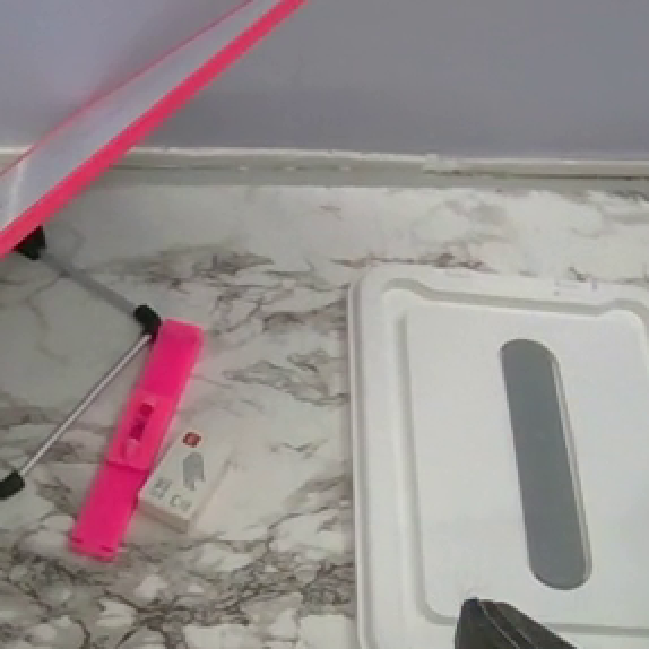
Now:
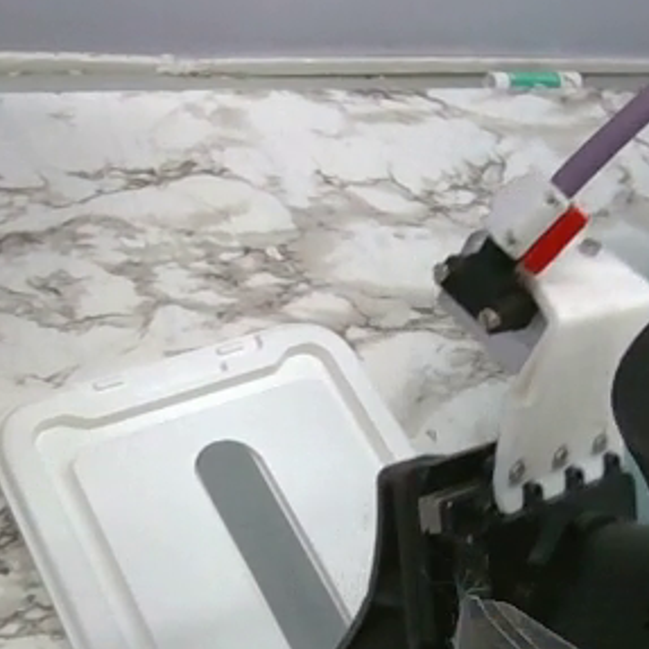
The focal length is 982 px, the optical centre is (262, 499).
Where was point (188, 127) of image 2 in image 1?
[449, 222]
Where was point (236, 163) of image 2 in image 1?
[491, 258]
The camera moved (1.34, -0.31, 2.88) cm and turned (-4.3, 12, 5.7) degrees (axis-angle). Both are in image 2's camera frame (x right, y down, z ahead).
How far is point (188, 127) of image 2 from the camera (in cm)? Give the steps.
In image 1: (449, 222)
Lens distortion: small
With the camera's turn undone = (449, 222) rotated by (4.3, -12, -5.7) degrees = (211, 138)
Parallax in x = 211 - 188 = 23 px
Pixels from centre = 211 - 262 = -51 px
Depth = (focal length * move right - pixels from centre * move ahead) / parallax = (982 * 1.34 - (-51) * 2.88) / 23 = (1315.88 - (-146.88)) / 23 = 1462.76 / 23 = 63.6 cm
